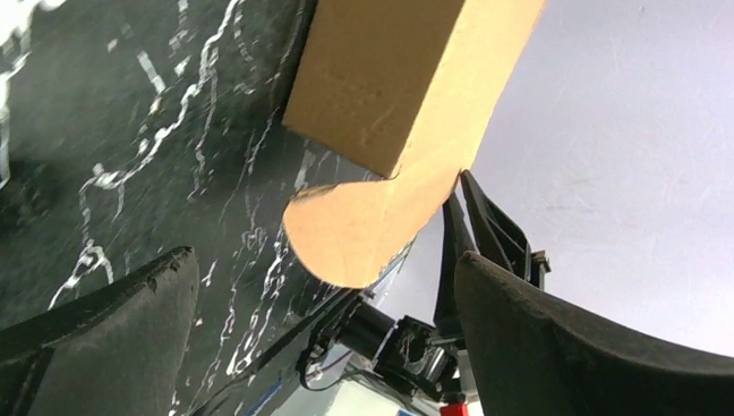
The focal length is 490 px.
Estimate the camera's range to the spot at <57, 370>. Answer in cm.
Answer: 6.9
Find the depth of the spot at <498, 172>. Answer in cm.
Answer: 79.3
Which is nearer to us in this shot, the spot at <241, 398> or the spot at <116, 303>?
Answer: spot at <116, 303>
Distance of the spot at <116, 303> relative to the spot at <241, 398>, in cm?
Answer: 36.8
